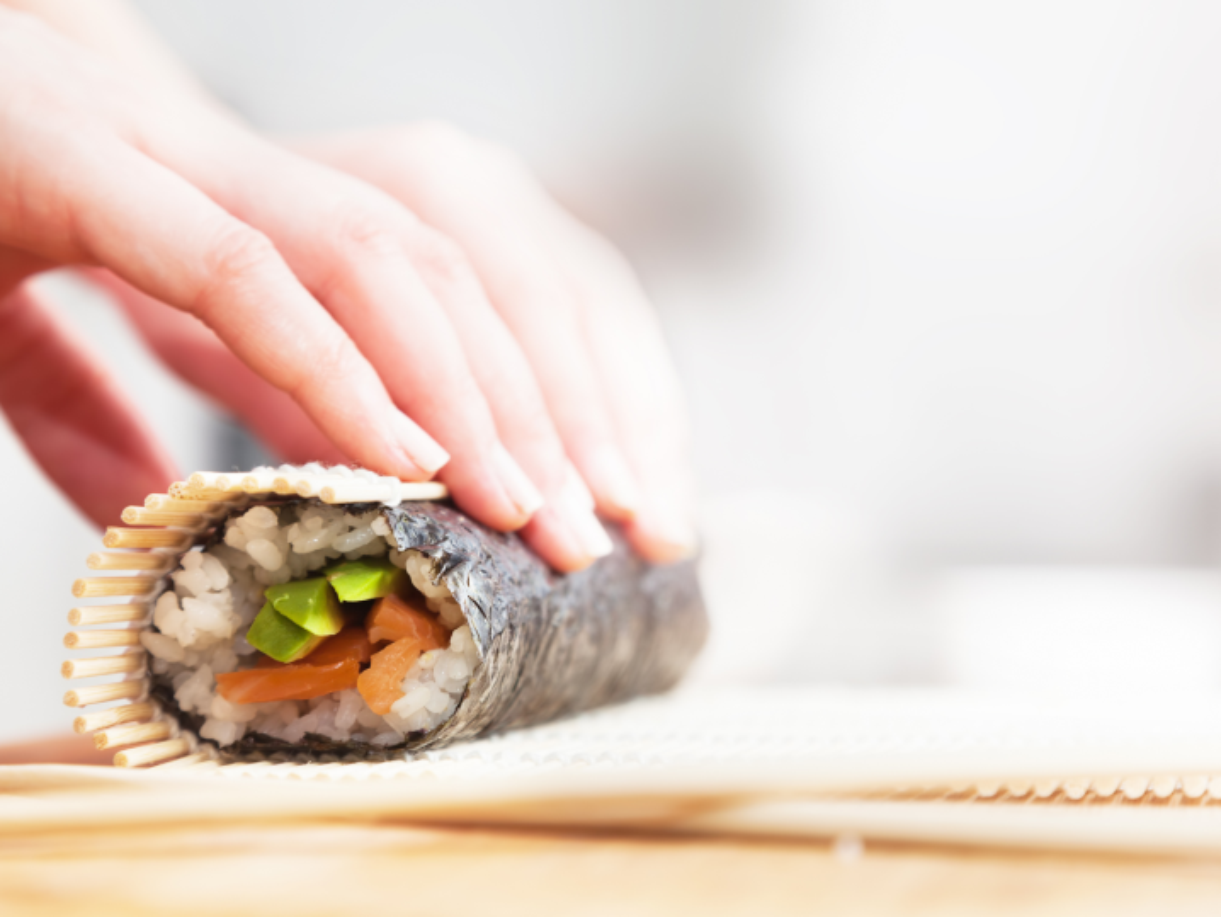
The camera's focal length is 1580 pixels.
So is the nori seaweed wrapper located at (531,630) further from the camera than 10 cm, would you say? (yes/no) Yes
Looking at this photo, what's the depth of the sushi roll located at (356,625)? 26.4 cm
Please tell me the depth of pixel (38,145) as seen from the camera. 27.5 cm
